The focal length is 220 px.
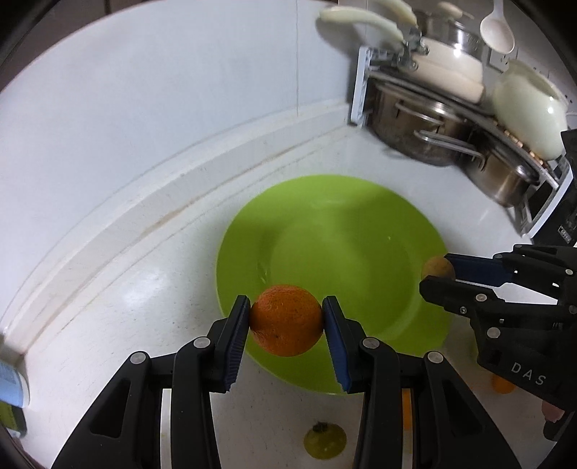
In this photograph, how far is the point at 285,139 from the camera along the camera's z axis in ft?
0.960

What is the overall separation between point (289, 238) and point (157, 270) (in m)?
0.137

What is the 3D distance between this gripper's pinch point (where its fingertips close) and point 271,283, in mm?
50

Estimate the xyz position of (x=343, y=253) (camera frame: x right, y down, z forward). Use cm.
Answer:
(5.2, 0.8, 19.7)

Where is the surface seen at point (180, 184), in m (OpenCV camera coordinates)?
(-0.117, -0.067, 0.220)

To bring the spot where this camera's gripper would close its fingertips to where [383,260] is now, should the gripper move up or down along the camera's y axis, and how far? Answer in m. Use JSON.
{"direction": "up", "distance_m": 0.020}

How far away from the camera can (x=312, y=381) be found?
0.123 m

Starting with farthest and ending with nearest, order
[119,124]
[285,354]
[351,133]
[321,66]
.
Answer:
[351,133], [321,66], [119,124], [285,354]

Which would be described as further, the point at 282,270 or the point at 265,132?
the point at 265,132

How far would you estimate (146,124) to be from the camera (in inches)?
6.29

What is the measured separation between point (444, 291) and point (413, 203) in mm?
177

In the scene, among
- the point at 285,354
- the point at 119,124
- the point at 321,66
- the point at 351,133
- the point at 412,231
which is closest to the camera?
the point at 285,354

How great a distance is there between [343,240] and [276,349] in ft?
0.434

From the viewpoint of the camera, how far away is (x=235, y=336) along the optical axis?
84 millimetres

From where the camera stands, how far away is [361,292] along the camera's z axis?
17.4 cm

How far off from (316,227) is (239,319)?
139 mm

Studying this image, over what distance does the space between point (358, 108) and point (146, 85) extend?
0.337m

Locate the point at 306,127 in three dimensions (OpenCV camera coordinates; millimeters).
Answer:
(32, -182, 308)

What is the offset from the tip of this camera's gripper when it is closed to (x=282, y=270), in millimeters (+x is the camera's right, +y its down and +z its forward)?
(-3, -14, 57)

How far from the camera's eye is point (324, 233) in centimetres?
21.0

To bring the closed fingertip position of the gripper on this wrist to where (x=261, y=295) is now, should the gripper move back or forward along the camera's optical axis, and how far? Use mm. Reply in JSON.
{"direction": "back", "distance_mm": 18}

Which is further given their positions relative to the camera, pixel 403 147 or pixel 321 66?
pixel 403 147

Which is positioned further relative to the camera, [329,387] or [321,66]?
[321,66]

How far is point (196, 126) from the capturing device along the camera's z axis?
0.203 m

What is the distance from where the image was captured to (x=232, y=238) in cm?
18.9

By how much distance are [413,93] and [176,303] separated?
0.396 meters

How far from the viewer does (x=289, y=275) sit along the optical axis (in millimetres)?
185
